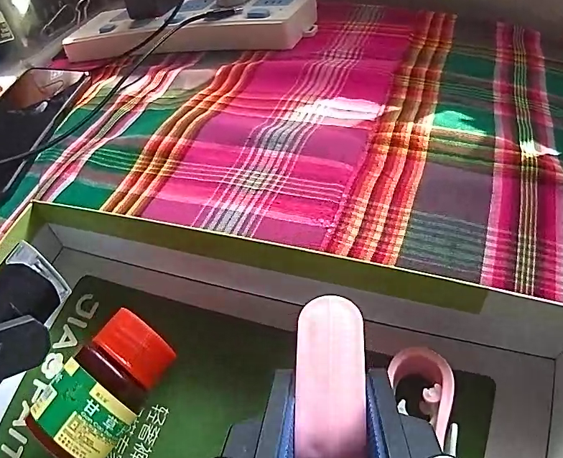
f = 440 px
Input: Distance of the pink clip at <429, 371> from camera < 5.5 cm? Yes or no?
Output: no
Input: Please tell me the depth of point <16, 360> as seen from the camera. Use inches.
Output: Maybe 5.1 in.
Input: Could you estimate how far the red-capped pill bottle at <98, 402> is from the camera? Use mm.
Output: The depth is 124 mm.
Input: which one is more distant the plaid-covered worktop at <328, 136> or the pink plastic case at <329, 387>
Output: The plaid-covered worktop is the farther one.
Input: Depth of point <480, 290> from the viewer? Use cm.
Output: 12.5 cm from the camera.
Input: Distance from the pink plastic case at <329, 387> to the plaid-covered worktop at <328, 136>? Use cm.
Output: The distance is about 16.7 cm.
